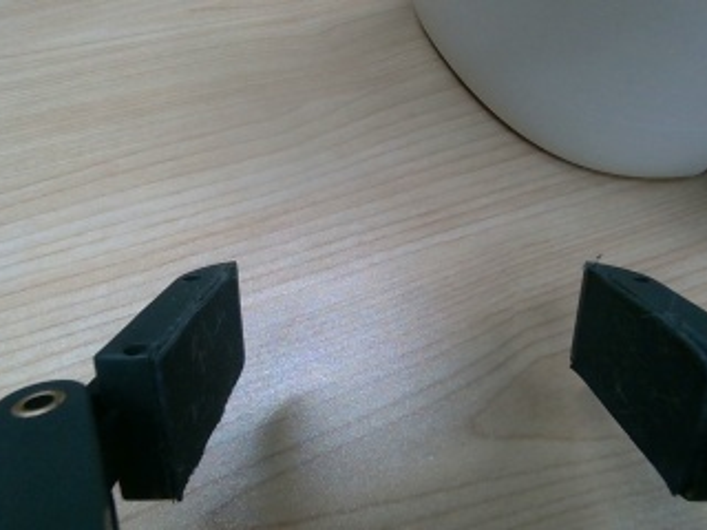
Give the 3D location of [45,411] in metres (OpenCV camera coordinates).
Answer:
(-0.039, 0.019, 0.061)

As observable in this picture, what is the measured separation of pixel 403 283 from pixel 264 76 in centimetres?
11.4

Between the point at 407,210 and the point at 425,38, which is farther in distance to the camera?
the point at 425,38

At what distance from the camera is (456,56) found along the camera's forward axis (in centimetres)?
17.6

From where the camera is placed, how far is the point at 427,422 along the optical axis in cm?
10.9

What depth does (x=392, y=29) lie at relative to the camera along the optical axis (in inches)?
8.20

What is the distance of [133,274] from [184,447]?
82 mm

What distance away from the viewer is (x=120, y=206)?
157 mm

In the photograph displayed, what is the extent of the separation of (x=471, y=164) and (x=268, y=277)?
7.5 centimetres

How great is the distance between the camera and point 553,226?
0.14 metres

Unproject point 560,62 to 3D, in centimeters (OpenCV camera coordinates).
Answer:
(5.7, -5.6, 13.1)

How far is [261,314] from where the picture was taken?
0.425 feet

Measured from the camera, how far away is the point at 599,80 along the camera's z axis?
125 mm

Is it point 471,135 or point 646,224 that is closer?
point 646,224

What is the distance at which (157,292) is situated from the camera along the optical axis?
136mm

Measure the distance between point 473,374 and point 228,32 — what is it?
0.615 feet

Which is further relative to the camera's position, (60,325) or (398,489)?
(60,325)

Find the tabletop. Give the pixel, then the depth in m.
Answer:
[169,142], 0.174 m

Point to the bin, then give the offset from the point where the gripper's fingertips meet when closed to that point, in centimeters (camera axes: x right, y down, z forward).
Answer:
(624, 76), offset (5.7, -5.6, 0.7)
